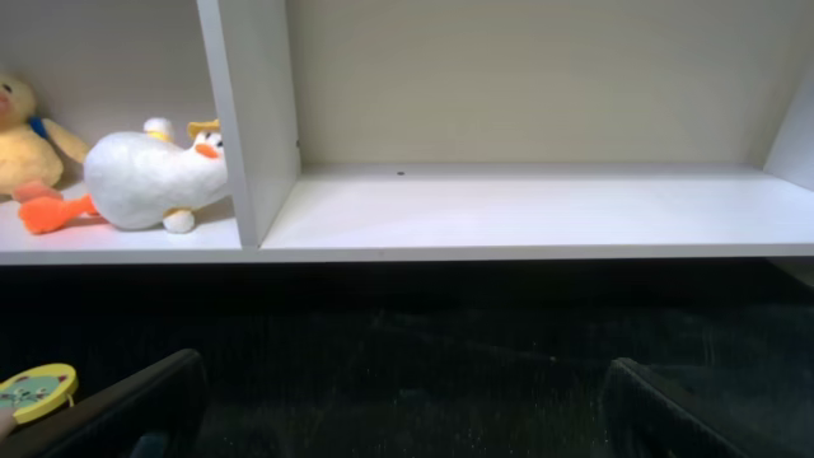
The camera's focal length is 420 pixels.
**Question:** Which side of the white duck plush would you tap to send it toward the middle of the picture, left or right?
**Answer:** left

**Question:** Suppose the photo fades out column by column, beginning on the right. Is the white duck plush gone before the middle of the picture?
**Answer:** no

